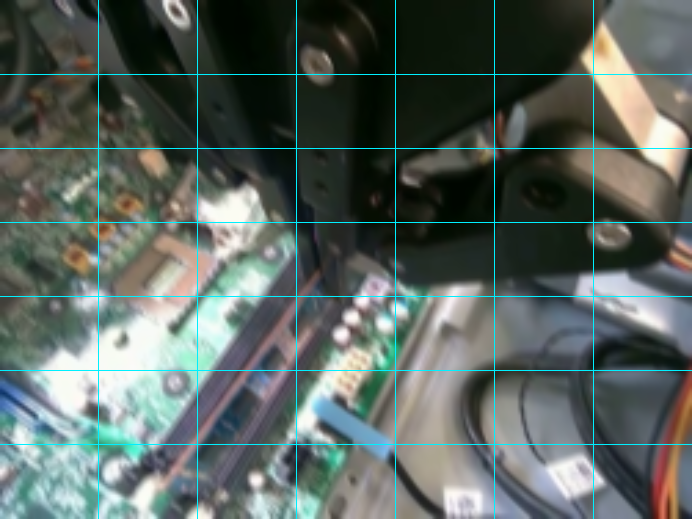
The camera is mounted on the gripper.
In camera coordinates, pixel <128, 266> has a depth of 21.2 cm.
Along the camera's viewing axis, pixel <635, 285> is 15.9 cm out.
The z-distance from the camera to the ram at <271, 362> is 15.0 cm.
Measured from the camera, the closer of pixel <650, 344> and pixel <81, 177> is pixel <650, 344>.
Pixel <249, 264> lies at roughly 21.4 cm from the camera.
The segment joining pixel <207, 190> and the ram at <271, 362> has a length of 12.6 cm.
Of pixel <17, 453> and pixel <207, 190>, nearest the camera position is pixel <17, 453>.
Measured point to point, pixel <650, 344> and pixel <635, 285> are 2.2 cm apart.
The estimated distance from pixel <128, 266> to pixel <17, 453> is 8.9 cm.
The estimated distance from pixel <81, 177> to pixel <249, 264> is 11.9 cm.
